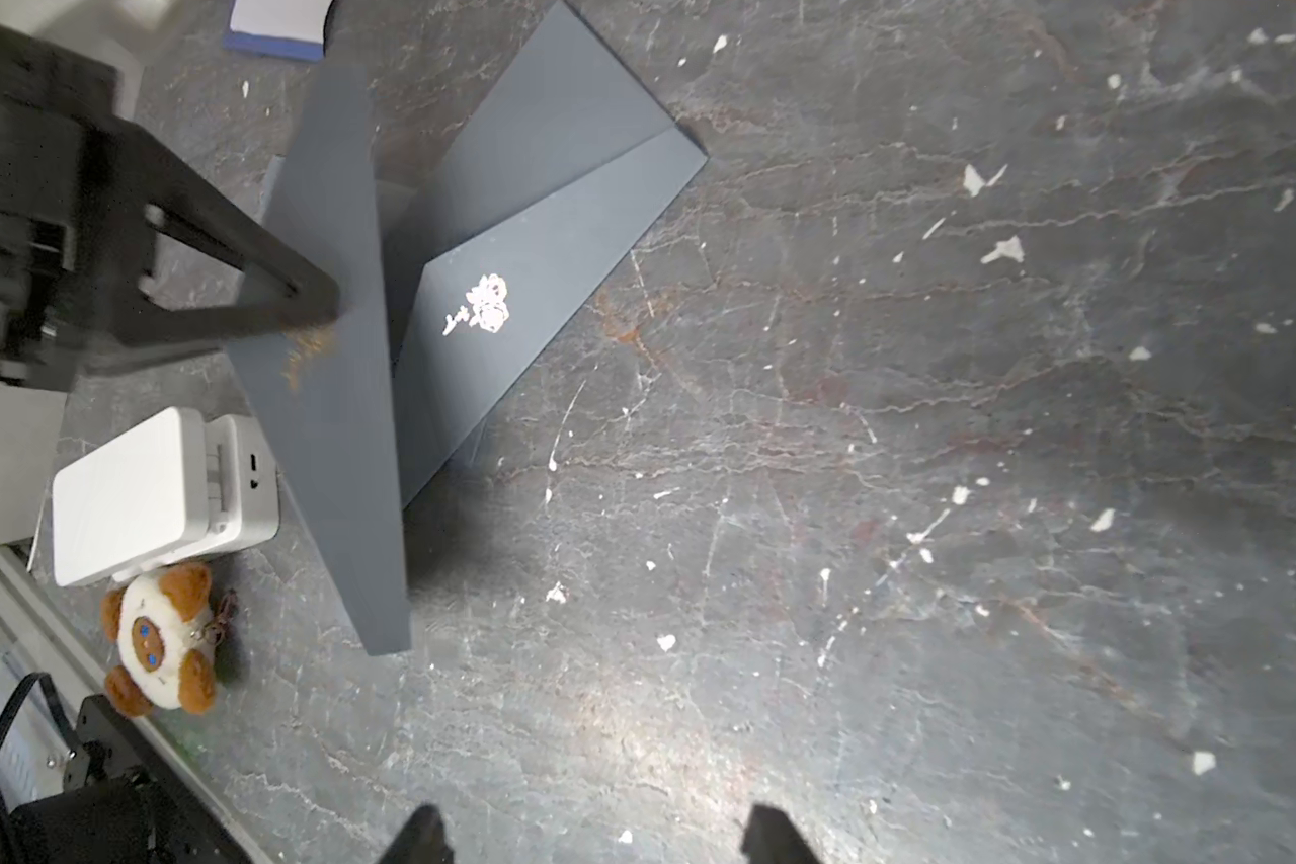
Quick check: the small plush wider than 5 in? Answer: No
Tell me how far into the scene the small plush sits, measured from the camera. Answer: 14.6 in
